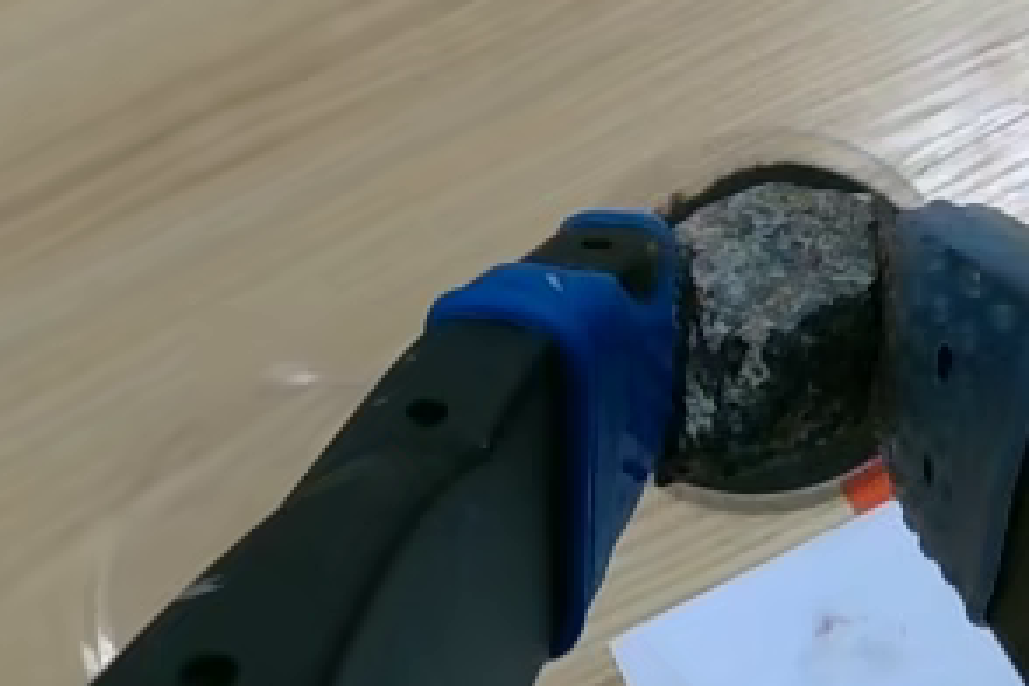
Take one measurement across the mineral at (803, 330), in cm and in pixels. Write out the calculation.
Physical size ≈ 2.1 cm
Edges: (685, 324), (881, 335)
Size in the image = √((881 − 685)² + (335 − 324)²) = 196 px
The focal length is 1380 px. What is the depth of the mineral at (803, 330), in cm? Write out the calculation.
Distance from the camera = focal length × physical size / size in the image = 1380 × 2.1 / 196 = 14.8 cm
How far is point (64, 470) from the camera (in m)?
0.319
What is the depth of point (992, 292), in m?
0.123
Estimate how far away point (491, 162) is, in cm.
34.0
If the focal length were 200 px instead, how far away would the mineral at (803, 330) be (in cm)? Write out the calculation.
Distance from the camera = focal length × physical size / size in the image = 200 × 2.1 / 196 = 2.1 cm
